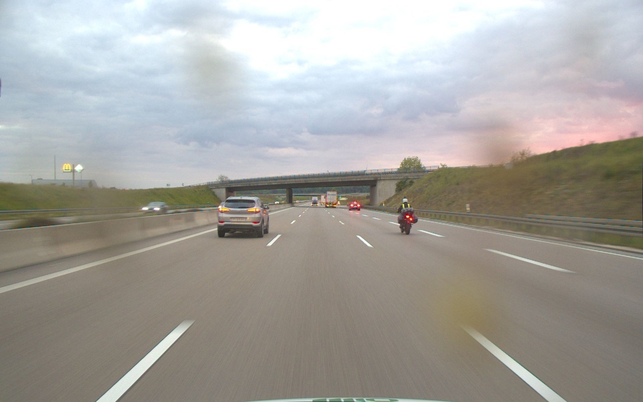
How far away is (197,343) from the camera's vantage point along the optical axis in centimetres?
601

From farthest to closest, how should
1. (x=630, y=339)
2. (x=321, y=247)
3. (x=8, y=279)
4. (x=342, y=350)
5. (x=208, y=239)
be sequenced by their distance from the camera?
(x=208, y=239) → (x=321, y=247) → (x=8, y=279) → (x=630, y=339) → (x=342, y=350)

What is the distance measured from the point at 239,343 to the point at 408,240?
17.3m

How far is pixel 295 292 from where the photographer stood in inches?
376

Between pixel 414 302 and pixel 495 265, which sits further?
pixel 495 265

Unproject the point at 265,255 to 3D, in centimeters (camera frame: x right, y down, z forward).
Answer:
(-181, 162, 1599)

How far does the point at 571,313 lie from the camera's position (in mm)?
7789

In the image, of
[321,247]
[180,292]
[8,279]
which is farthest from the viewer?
[321,247]

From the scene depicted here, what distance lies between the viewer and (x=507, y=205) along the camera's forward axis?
4306 cm

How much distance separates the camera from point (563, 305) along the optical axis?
850 centimetres

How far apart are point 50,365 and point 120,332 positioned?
1359mm

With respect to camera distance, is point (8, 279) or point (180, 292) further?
point (8, 279)

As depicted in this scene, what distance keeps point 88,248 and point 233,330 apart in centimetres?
1029

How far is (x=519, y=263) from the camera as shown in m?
14.3

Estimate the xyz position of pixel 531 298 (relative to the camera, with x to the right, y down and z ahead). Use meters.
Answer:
(3.42, 1.61, 9.04)

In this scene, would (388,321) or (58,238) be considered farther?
(58,238)

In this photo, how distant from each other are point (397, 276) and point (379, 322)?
4.59 metres

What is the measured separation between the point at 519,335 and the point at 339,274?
5712 mm

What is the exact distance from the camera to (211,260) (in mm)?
14623

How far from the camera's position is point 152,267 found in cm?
1290

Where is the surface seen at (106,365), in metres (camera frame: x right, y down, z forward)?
(-2.09, 1.52, 5.13)

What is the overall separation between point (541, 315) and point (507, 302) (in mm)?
985

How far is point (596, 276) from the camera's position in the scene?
38.8 ft
